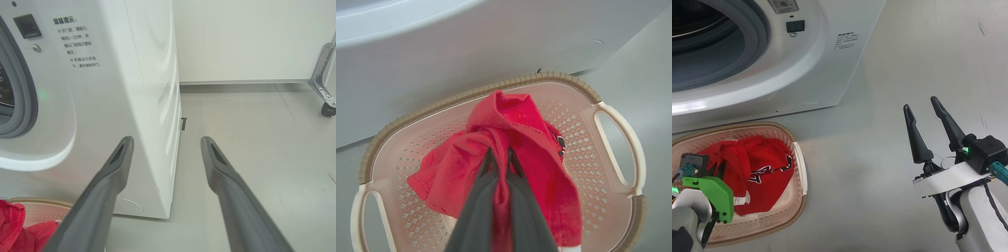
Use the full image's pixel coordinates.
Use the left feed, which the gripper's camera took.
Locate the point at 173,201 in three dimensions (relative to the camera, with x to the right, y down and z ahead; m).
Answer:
(0.015, 0.228, 0.511)

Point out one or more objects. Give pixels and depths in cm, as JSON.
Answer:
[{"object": "white wall panel", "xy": [251, 38], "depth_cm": 74.2}, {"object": "small caster", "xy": [328, 110], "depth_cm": 70.7}, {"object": "metal frame leg", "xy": [321, 66], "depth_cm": 76.3}]

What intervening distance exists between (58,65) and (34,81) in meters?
0.054

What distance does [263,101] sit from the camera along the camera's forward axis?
858 mm

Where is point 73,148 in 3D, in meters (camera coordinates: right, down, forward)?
(-0.159, 0.036, 0.277)

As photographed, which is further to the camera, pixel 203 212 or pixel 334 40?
pixel 334 40

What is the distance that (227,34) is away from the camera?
29.27 inches

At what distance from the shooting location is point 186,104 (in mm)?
916

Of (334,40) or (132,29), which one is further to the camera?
(334,40)

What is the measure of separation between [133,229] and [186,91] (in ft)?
2.540

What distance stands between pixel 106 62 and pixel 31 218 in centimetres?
49.2

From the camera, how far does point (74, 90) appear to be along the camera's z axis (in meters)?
0.203

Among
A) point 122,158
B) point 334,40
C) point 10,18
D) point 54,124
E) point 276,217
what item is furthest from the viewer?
point 334,40

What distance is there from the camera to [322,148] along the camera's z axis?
0.616 m

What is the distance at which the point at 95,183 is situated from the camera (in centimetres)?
7.4

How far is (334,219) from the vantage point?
17.15 inches

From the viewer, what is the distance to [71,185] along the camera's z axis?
0.367m

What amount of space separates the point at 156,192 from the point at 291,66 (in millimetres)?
813
